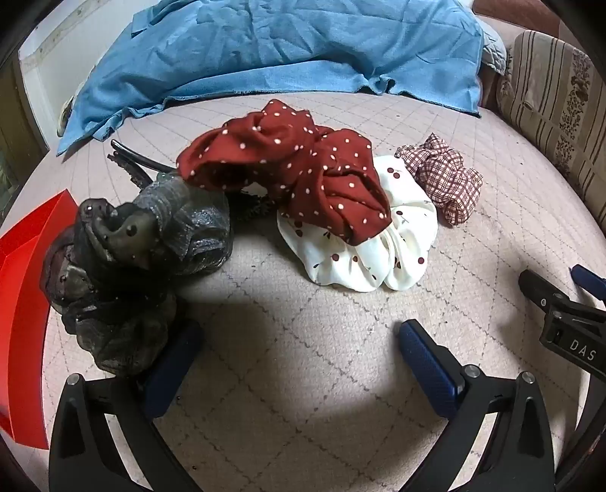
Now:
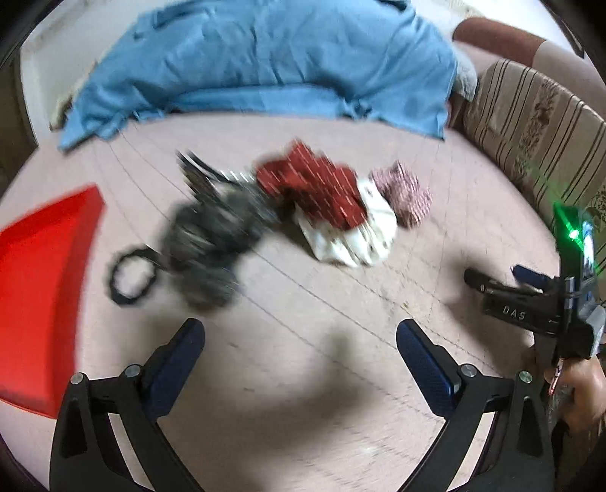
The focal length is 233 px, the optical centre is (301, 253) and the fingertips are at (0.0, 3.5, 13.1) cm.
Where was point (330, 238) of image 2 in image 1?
[329, 250]
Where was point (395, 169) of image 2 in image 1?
[431, 145]
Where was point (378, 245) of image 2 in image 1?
[409, 257]
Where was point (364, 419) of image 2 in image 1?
out of view
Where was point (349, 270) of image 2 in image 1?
[362, 297]
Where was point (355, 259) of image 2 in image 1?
[372, 280]
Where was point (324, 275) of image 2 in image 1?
[328, 303]
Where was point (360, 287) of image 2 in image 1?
[379, 324]
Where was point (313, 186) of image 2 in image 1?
[277, 160]
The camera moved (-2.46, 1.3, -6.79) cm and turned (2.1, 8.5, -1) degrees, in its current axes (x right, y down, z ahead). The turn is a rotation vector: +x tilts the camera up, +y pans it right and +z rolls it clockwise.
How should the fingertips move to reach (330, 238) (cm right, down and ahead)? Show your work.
Same point in image 1: (329, 250)
Lens distortion: small
Corrected for the turn = (329, 250) rotated by (-2.1, -8.5, 1) degrees = (294, 259)
Shift in x = 294 - 330 = -36 px
Pixels from centre = 294 - 301 = -7 px
Depth = (focal length * move right - pixels from centre * move ahead) / shift = (233 * (-2.46) - (-7) * (-6.79)) / (-36) = (-573.18 - 47.53) / (-36) = -620.71 / (-36) = 17.2 cm
Right of the camera = (x - centre x) * depth / focal length = (330 - 301) * 17.2 / 233 = 2.1 cm
Down from the camera = (y - centre y) * depth / focal length = (238 - 253) * 17.2 / 233 = -1.1 cm
From the fingertips = (right, down, depth) - fingertips = (2.1, -1.1, 17.2) - (0.0, 3.5, 13.1) = (2.1, -4.6, 4.1) cm
Would the fingertips close on that exact spot? no
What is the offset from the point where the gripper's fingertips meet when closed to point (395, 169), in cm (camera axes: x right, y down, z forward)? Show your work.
Same point in image 1: (431, 145)
Lens distortion: too large to triangulate
Estimated depth ~ 24.9 cm
Right of the camera ~ 11.3 cm
Down from the camera ~ -10.1 cm
From the fingertips = (right, down, depth) - fingertips = (11.3, -10.1, 24.9) - (0.0, 3.5, 13.1) = (11.3, -13.6, 11.8) cm
Would the fingertips close on that exact spot? no
